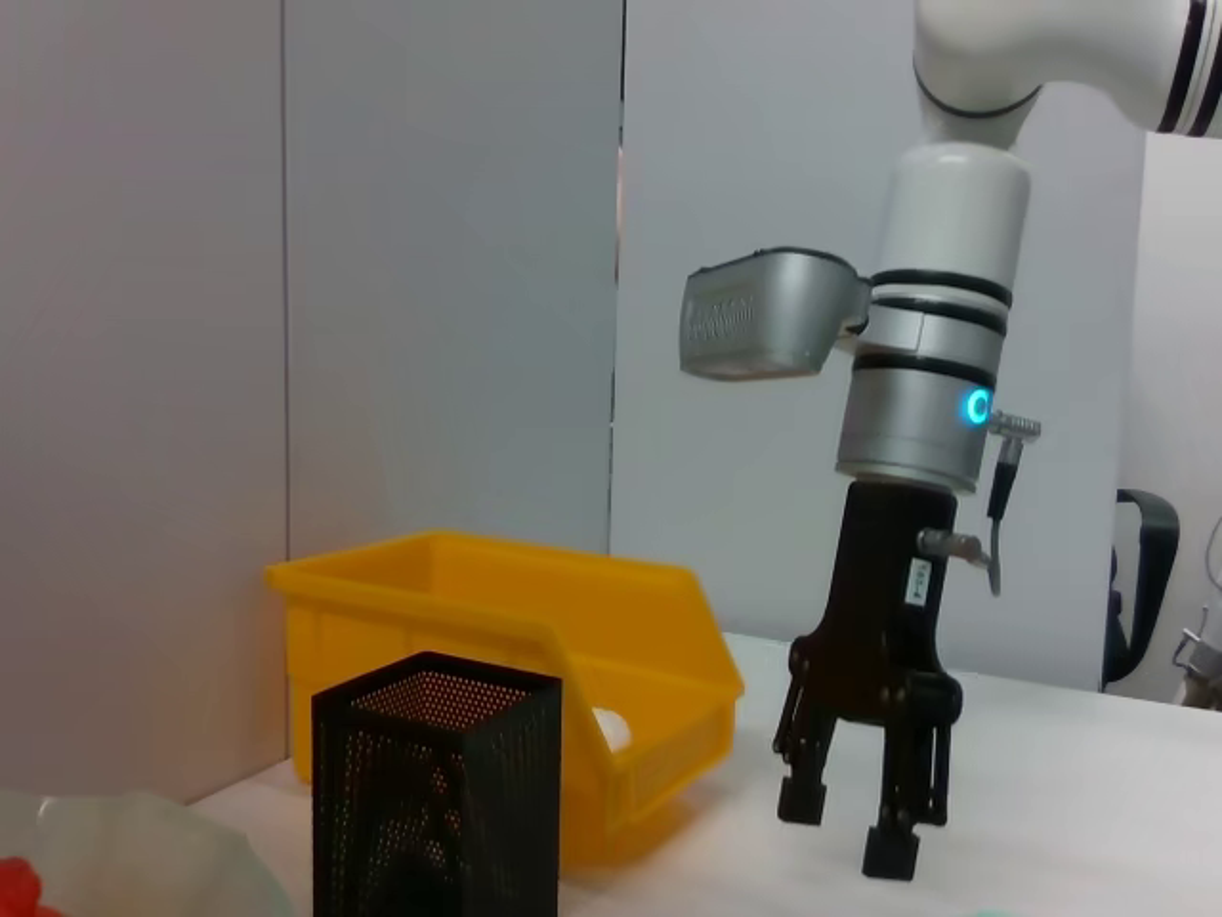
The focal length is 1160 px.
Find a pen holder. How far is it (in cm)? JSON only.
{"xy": [436, 784], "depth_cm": 42.2}
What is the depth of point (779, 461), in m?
0.95
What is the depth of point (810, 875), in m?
0.55
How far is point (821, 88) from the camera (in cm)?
90.4
